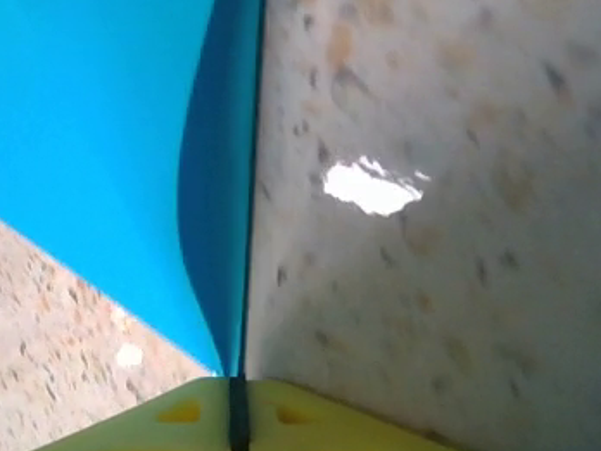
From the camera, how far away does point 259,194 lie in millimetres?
83

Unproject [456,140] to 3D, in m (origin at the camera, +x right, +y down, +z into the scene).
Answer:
(0.014, -0.008, 0.064)

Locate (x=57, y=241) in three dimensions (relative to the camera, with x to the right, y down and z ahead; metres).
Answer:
(-0.044, 0.003, 0.119)

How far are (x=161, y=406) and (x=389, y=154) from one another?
0.04 meters

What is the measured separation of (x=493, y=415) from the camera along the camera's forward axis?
0.07 meters

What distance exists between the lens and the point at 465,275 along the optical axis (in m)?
0.07

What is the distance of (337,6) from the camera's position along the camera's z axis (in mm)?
66

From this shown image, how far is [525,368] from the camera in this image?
0.07m

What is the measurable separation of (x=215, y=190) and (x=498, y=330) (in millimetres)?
36

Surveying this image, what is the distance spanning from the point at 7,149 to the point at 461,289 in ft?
0.29

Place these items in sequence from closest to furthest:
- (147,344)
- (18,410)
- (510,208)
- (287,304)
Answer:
(510,208) < (287,304) < (147,344) < (18,410)

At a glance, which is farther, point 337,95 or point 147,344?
point 147,344

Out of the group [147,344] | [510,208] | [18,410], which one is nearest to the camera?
[510,208]

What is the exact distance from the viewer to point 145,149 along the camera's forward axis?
92mm

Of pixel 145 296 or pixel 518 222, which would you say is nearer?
pixel 518 222

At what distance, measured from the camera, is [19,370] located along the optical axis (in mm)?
157

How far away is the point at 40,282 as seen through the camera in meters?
0.13

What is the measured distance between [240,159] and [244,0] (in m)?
0.02

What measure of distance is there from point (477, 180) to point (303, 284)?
1.10 inches

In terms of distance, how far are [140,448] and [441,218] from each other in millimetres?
39

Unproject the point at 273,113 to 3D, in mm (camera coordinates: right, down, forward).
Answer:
(-3, -13, 77)

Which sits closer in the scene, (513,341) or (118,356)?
(513,341)

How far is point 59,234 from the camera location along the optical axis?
0.386 ft
